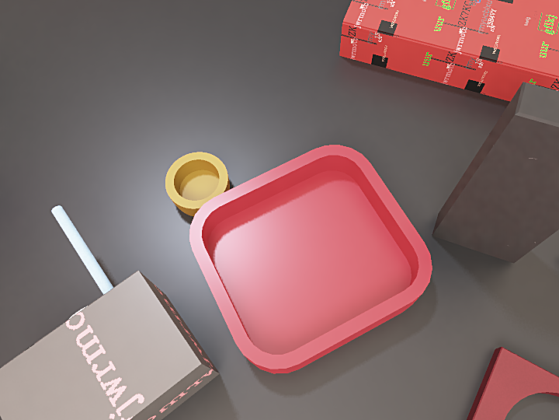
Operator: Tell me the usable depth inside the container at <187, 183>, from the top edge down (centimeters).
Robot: 1.1 cm.
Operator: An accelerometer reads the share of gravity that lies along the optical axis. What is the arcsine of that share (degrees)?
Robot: 67°.
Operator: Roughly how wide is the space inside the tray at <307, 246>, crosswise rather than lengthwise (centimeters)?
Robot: 8.1 cm.
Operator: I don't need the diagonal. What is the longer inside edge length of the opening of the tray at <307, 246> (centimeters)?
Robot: 9.0 cm.
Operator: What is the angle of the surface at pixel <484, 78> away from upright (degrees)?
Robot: 0°.
